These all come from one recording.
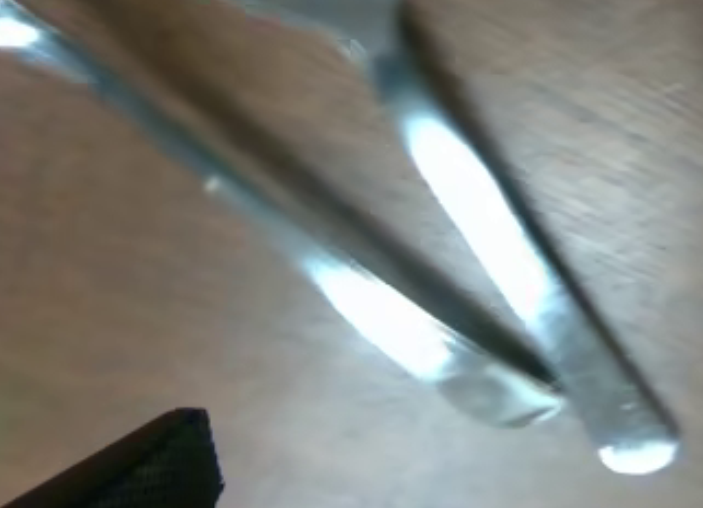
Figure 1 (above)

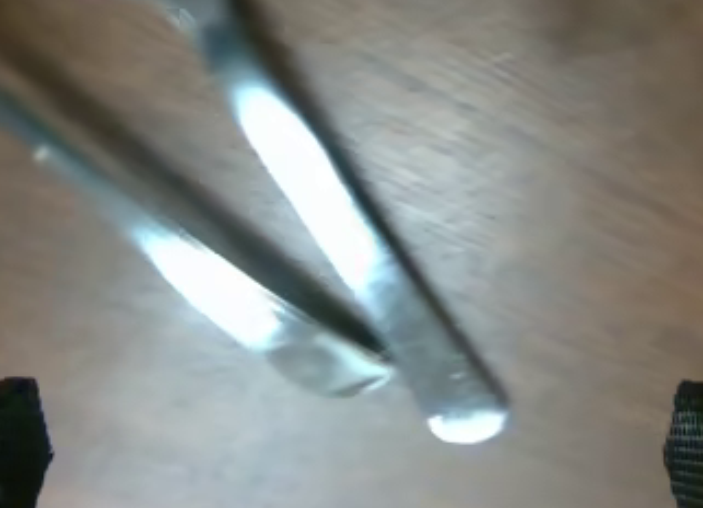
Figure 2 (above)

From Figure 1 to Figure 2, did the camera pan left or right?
right
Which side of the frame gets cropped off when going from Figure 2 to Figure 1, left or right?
right
